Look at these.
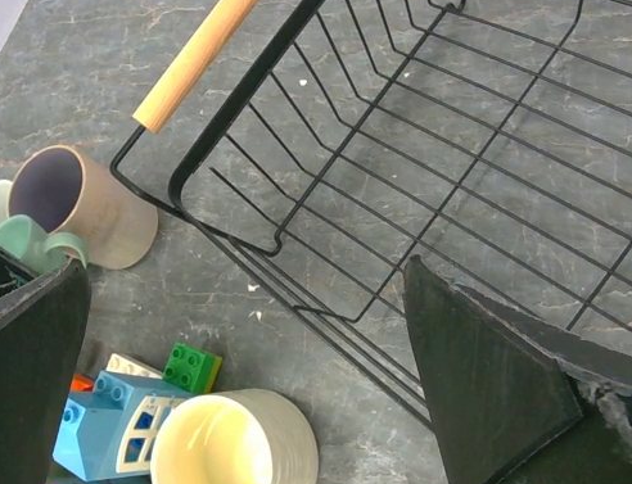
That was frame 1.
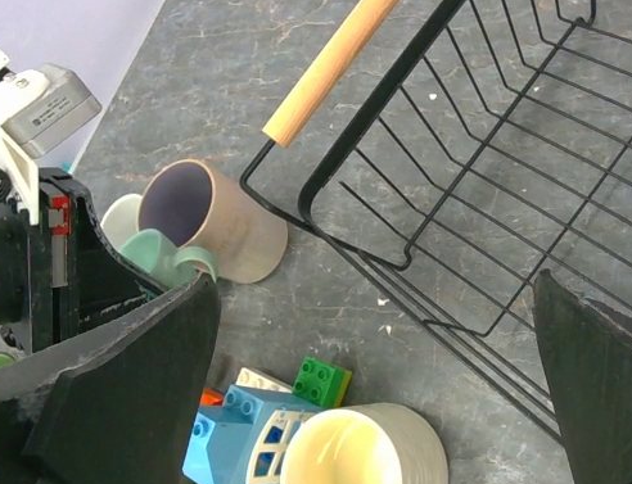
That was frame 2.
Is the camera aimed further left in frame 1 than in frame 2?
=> No
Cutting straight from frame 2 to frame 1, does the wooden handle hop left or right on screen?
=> Left
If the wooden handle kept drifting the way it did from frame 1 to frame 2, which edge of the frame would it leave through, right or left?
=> Right
